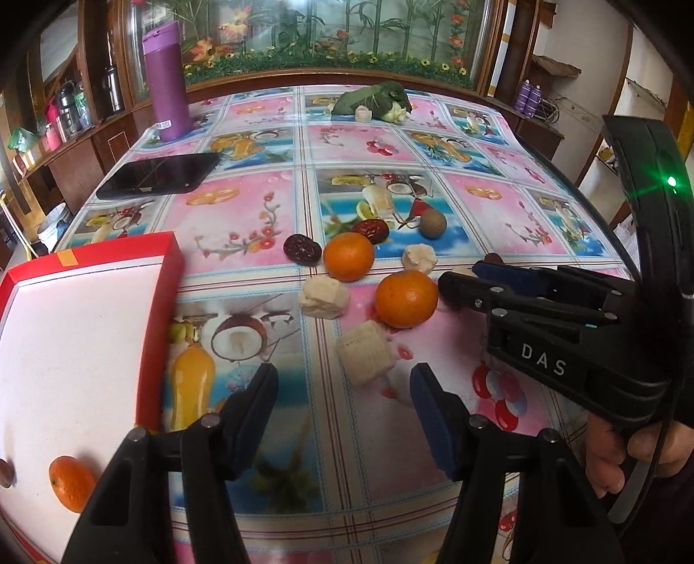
How much further away from here is the point at x=479, y=133 than the point at x=466, y=150?
Answer:
7.1 cm
How far is the point at x=206, y=424 from where the picture was taken?
Answer:
6.8 cm
Distance from the point at x=206, y=424 to the point at x=272, y=240?
Answer:
14.5 cm
Say which is nearer to the lens: the point at x=201, y=420 or the point at x=272, y=240.
Answer:
the point at x=201, y=420
